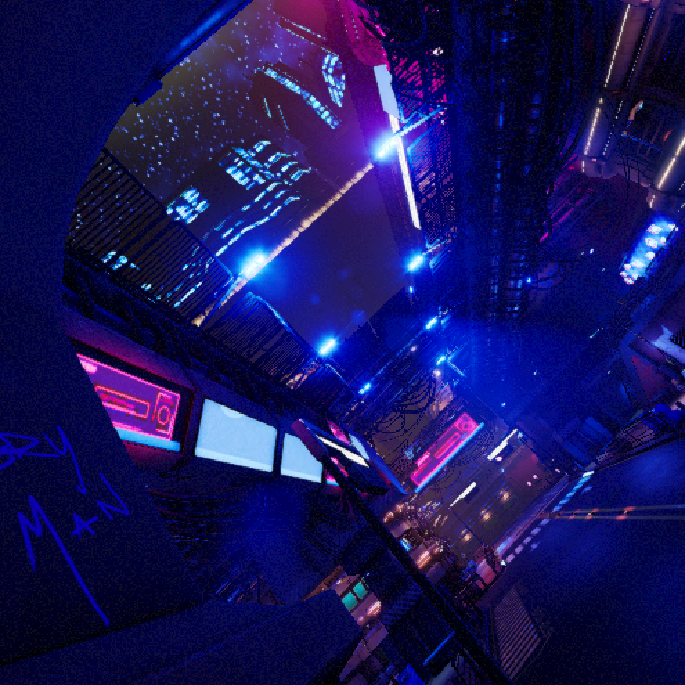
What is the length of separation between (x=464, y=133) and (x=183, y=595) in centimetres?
1612

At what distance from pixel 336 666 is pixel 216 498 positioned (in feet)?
24.9

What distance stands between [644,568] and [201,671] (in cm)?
1455

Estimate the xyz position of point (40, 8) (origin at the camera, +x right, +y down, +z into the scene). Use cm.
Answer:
(-396, -439, 537)

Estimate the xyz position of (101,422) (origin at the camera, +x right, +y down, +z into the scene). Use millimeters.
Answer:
(-2497, 806, 4614)

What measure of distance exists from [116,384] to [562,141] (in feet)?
49.5

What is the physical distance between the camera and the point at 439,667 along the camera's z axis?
2436 cm

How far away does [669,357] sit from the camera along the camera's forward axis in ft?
91.7

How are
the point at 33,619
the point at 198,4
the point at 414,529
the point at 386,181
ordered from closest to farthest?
1. the point at 33,619
2. the point at 198,4
3. the point at 414,529
4. the point at 386,181

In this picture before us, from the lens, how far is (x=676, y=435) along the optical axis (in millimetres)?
21667

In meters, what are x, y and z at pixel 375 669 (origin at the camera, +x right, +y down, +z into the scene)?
(2.69, 26.83, 39.26)

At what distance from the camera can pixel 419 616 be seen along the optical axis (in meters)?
25.8

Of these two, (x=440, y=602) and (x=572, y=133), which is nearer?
(x=440, y=602)

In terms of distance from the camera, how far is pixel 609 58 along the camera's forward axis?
21812 mm

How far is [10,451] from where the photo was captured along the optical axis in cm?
328

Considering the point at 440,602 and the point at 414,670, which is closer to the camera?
the point at 440,602

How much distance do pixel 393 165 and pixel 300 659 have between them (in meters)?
70.9

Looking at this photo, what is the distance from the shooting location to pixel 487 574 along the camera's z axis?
4038 centimetres

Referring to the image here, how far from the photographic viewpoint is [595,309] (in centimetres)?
4750

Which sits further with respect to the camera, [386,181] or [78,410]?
[386,181]

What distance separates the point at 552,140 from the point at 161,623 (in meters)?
17.6

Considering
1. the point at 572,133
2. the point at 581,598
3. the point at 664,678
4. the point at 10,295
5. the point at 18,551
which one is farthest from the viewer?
the point at 572,133

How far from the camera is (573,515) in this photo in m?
29.3
